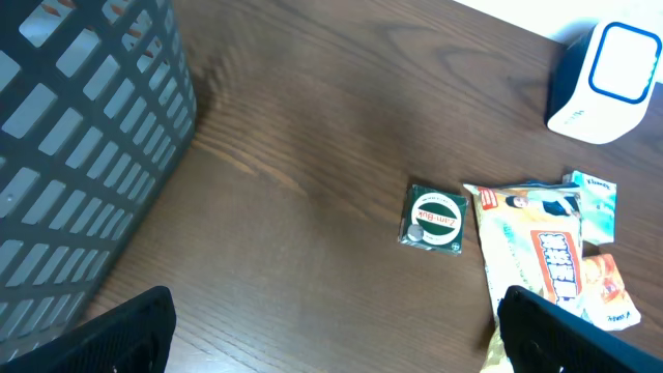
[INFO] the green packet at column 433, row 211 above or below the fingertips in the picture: above
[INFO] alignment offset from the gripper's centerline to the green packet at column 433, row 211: right by 0.106 meters, down by 0.109 meters
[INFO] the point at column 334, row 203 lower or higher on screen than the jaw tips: higher
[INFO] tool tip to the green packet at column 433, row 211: 0.284 meters
